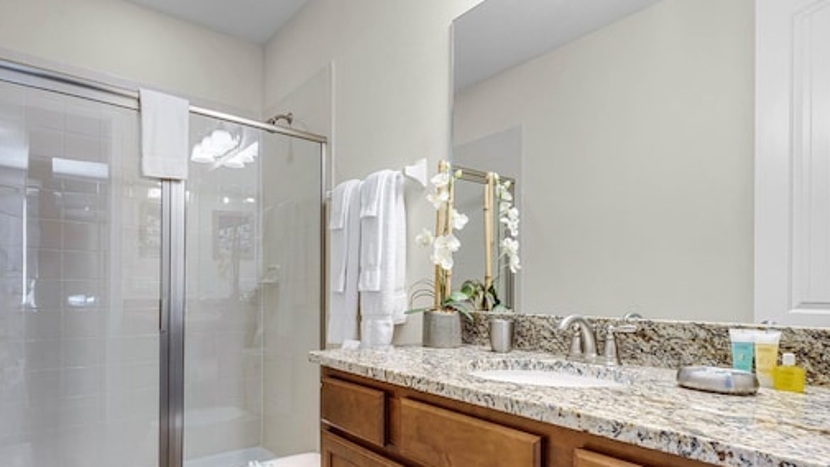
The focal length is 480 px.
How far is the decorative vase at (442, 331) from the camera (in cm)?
163.9
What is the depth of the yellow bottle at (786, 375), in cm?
91.7
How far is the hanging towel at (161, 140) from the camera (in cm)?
211.5
